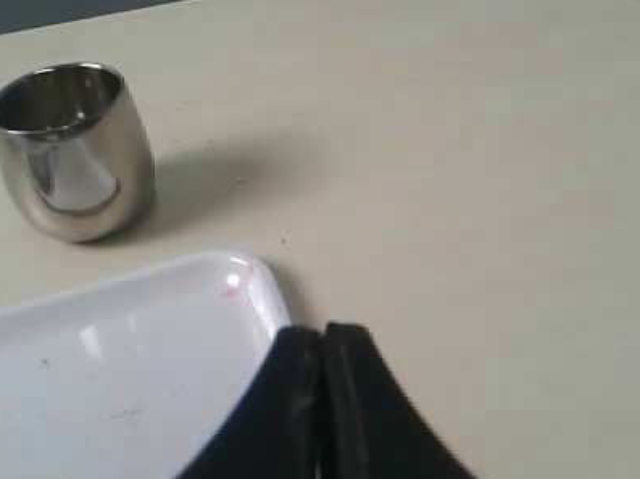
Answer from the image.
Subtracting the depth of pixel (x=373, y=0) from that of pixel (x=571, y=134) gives -16 cm.
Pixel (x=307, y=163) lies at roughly 45 cm from the camera.
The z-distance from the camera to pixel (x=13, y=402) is 34 cm.
